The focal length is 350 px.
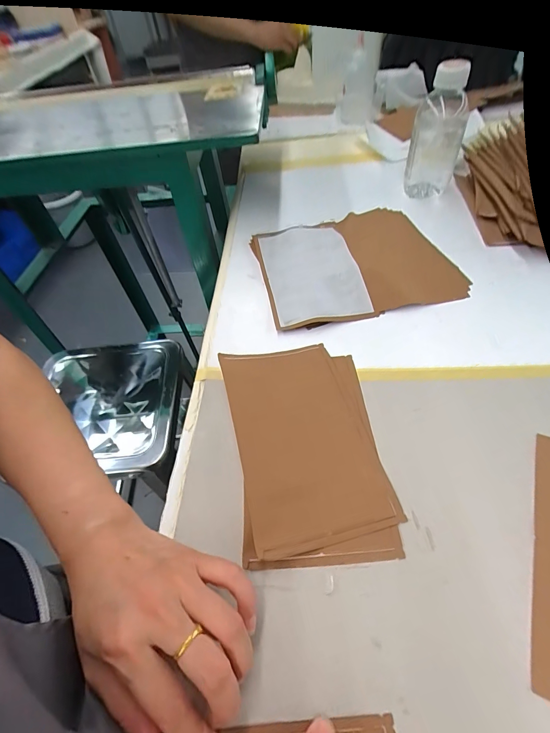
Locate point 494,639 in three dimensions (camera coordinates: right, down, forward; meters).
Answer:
(0.136, 0.170, 0.220)

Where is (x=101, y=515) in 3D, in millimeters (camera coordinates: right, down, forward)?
(-123, 106, 253)

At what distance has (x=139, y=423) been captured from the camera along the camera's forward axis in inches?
24.36

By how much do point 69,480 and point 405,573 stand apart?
0.818 ft

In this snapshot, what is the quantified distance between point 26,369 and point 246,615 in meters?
0.257

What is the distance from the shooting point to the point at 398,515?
0.270 meters

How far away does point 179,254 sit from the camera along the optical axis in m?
1.063

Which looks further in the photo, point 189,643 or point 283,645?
point 283,645

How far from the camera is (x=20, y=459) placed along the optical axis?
0.856ft

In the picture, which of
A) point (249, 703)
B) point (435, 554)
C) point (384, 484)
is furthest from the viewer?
point (384, 484)

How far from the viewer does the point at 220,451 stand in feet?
1.019

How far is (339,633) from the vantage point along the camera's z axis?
227 millimetres

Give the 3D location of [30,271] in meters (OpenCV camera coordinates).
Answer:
(-0.594, -0.231, 0.861)

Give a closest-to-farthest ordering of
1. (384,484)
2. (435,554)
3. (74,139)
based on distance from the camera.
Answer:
(435,554), (384,484), (74,139)

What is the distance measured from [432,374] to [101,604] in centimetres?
31.9

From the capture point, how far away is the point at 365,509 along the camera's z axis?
271 mm

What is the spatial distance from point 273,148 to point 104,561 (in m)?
0.734

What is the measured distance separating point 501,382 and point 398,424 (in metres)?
0.109

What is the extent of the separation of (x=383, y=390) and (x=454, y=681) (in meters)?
0.208

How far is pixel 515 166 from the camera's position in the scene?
0.466m

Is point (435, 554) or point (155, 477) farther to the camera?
point (155, 477)

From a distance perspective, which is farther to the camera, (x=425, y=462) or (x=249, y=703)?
(x=425, y=462)

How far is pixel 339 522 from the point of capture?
0.266m
